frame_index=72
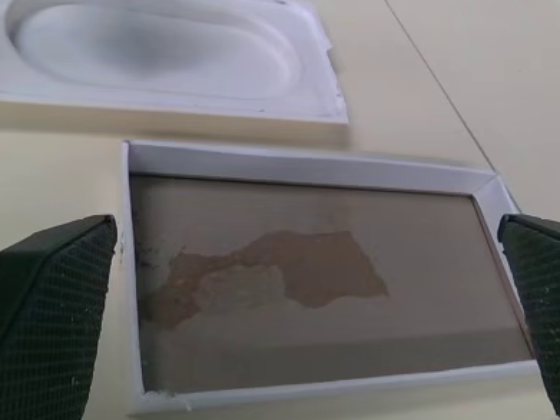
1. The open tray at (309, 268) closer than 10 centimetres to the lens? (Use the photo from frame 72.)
no
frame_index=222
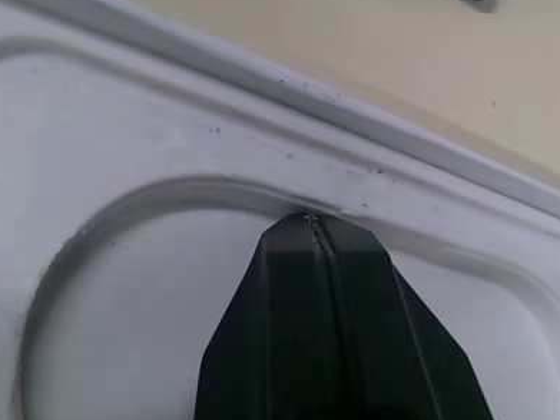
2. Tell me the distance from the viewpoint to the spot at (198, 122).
About 9.3 centimetres.
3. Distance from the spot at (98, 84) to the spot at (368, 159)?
I'd say 5.1 centimetres.
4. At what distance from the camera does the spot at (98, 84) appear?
The camera is 8.7 centimetres from the spot at (98, 84).
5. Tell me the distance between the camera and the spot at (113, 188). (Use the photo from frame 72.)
The camera is 21.2 centimetres from the spot at (113, 188).
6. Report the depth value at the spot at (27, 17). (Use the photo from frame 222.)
About 8.2 centimetres.
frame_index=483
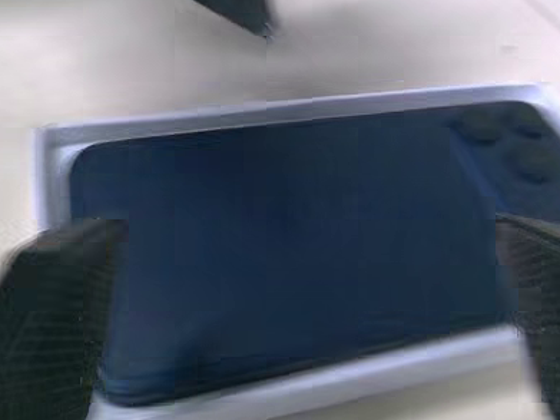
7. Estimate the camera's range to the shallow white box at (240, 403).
The depth is 13.1 centimetres.
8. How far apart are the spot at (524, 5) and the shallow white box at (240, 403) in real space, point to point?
It comes to 24.5 centimetres.
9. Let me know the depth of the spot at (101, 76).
Maybe 20.3 centimetres.
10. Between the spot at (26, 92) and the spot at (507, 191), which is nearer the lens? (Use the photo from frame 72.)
The spot at (26, 92).
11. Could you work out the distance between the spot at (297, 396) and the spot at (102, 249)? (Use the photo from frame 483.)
They're about 6.7 centimetres apart.
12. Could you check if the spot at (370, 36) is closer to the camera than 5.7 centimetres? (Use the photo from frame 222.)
no
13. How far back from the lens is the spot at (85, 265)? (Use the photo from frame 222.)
Estimated at 8.2 centimetres.
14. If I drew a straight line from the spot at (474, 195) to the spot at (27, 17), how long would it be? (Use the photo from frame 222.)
Estimated: 9.3 centimetres.
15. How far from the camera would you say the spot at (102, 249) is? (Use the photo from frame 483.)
The spot at (102, 249) sits about 8.8 centimetres away.
